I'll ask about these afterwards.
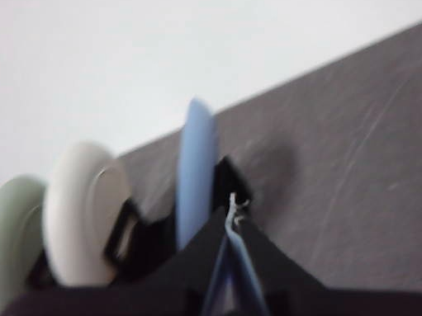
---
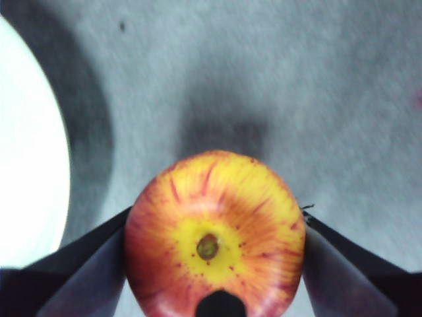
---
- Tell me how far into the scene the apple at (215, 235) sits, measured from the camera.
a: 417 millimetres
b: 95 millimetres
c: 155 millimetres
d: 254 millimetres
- b
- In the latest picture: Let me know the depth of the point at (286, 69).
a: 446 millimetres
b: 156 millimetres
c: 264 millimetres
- b
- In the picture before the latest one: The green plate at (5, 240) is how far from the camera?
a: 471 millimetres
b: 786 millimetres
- a
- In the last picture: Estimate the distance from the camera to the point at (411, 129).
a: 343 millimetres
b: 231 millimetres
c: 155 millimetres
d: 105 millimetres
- c
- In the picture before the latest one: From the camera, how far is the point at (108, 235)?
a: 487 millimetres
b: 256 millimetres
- a
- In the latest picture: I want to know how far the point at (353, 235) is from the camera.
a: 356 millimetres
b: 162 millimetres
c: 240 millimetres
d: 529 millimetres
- b
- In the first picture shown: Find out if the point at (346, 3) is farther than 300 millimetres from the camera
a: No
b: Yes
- b
